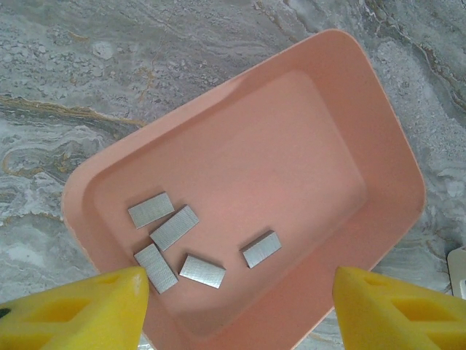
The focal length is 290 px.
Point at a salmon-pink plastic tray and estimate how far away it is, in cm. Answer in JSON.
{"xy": [293, 149], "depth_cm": 19.9}
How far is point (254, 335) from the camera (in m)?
0.157
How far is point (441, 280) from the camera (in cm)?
25.1
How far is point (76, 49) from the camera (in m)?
0.154
